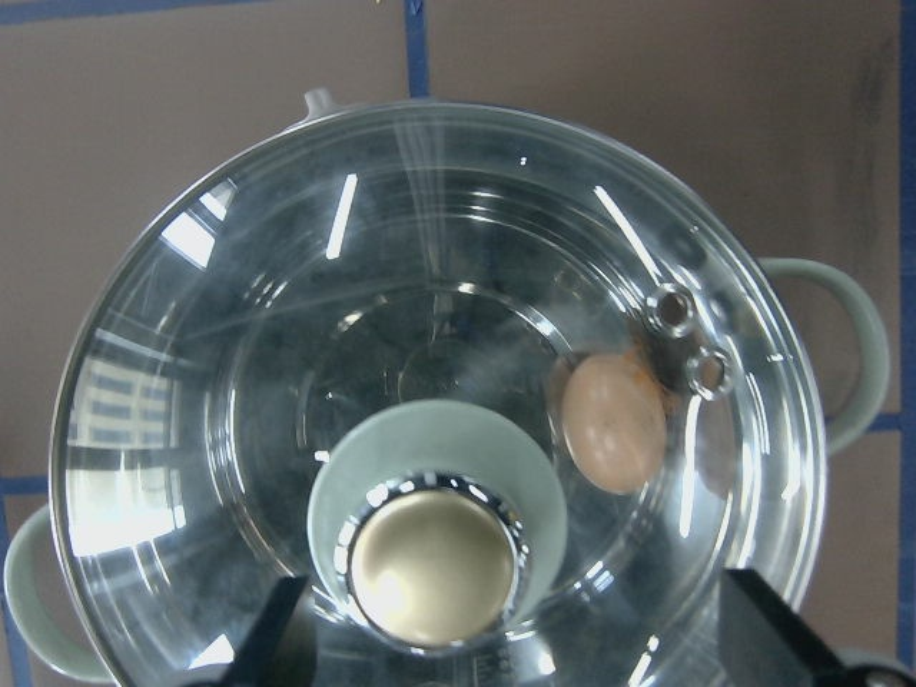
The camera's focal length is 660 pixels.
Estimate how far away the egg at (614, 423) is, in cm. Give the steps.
Actual size ≈ 5.6 cm
Edge pixels: (614, 354), (614, 491)
Size in the image = 491 − 354 = 137 px
Depth = focal length × actual size / size in the image = 660 × 5.6 / 137 = 27.0 cm
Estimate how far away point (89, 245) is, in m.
0.330
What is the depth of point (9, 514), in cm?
34.5
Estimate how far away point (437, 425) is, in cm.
17.2
